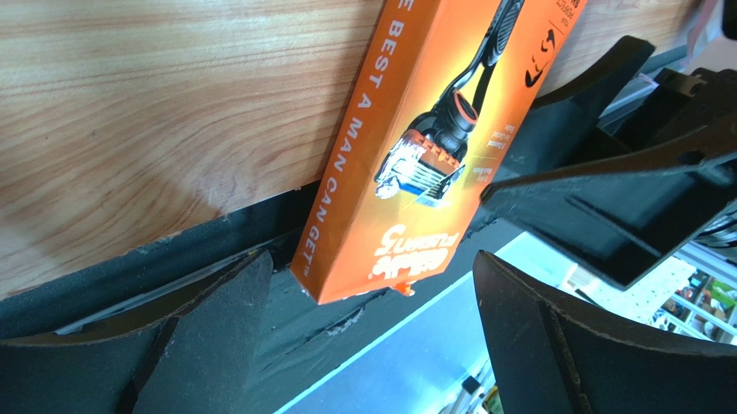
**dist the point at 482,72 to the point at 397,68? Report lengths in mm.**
Roughly 41 mm

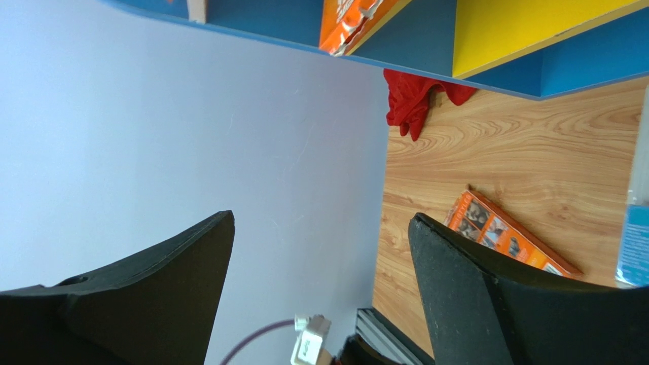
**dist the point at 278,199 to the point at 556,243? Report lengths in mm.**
Roughly 524 mm

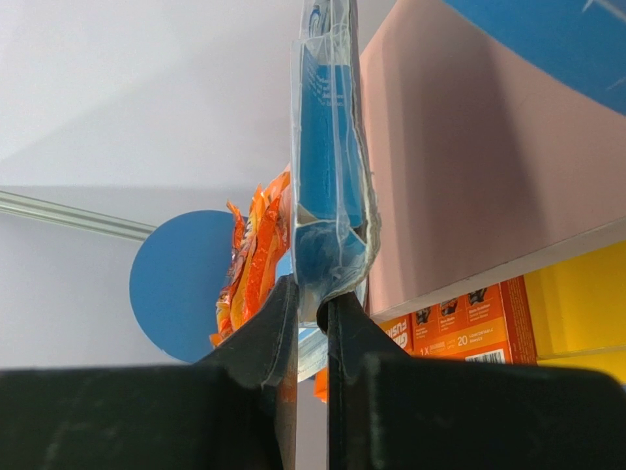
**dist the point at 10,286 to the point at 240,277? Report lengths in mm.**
Roughly 642 mm

